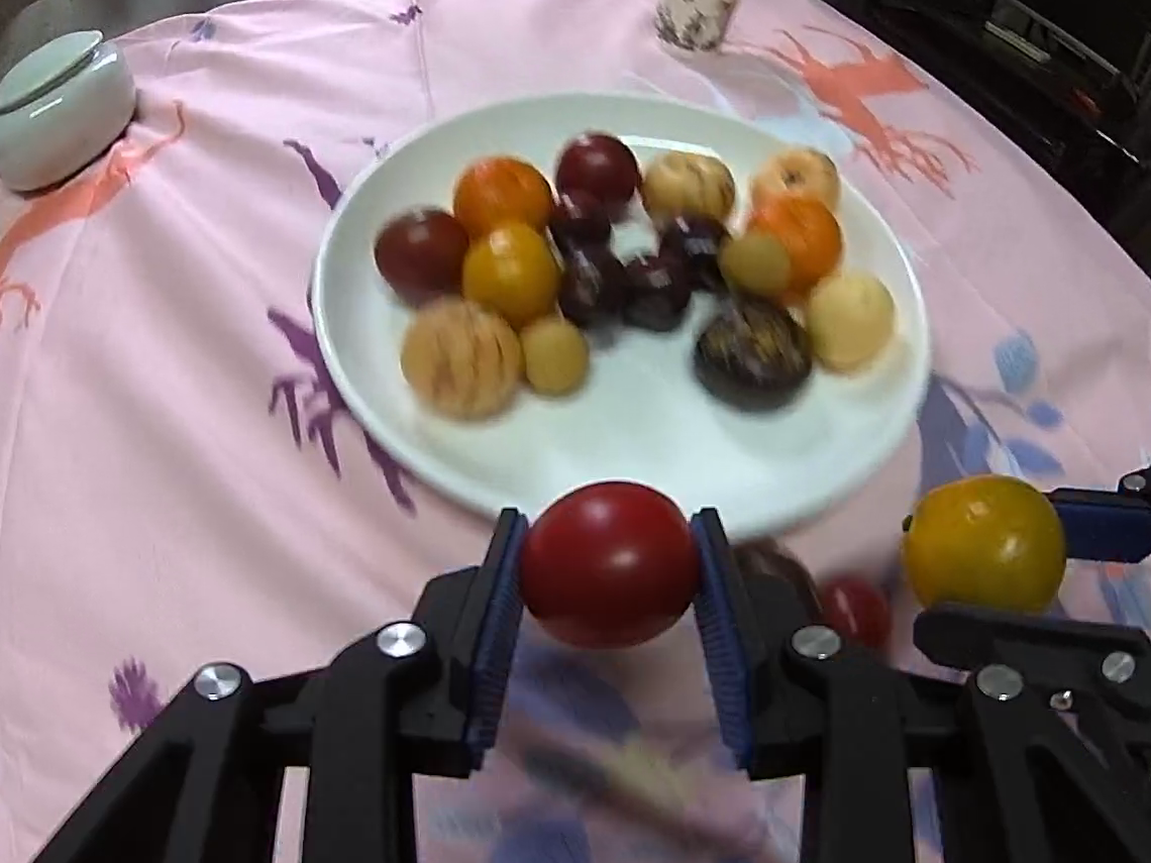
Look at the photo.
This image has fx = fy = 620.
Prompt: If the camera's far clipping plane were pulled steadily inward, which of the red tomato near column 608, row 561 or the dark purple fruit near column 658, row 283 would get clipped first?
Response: the dark purple fruit

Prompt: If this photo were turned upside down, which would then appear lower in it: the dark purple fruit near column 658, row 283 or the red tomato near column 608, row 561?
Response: the dark purple fruit

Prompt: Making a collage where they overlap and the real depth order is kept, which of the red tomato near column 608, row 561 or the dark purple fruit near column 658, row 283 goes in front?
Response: the red tomato

